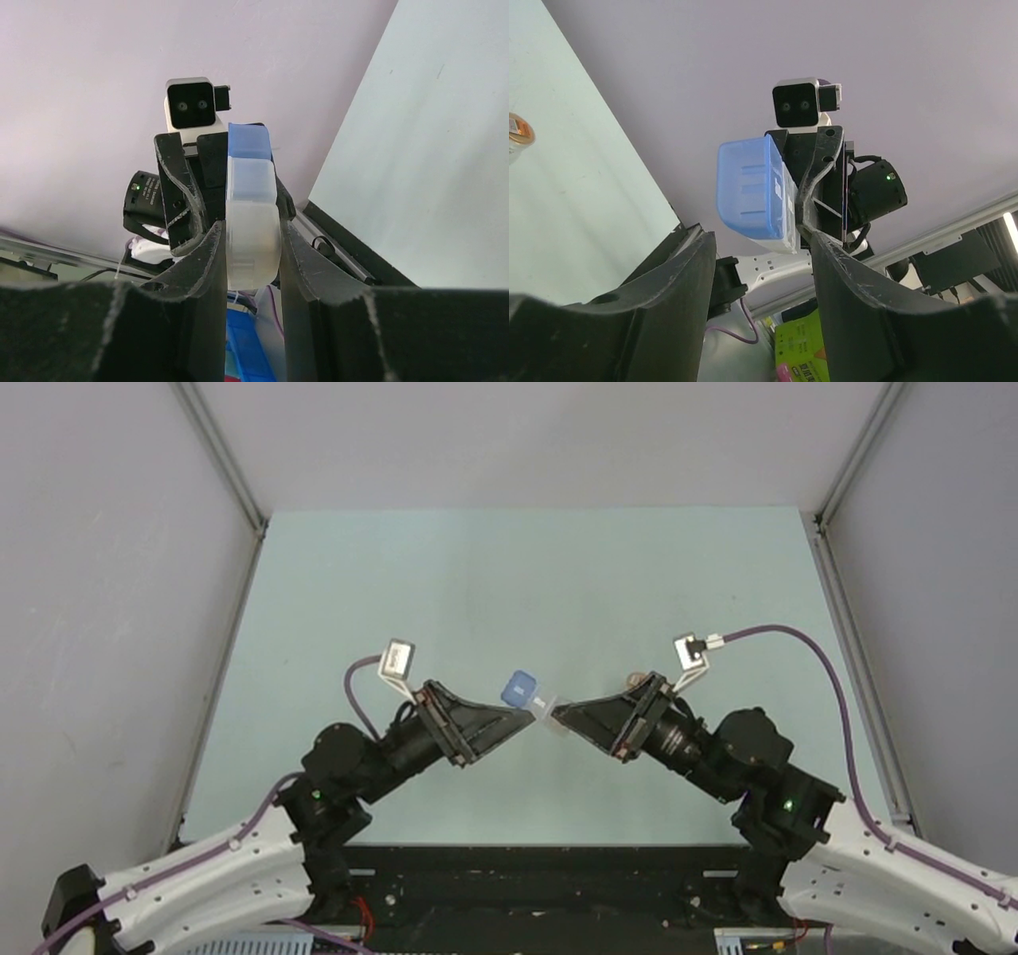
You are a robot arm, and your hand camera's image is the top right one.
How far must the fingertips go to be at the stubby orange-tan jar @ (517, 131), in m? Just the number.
0.314
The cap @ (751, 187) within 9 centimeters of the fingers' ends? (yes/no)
yes
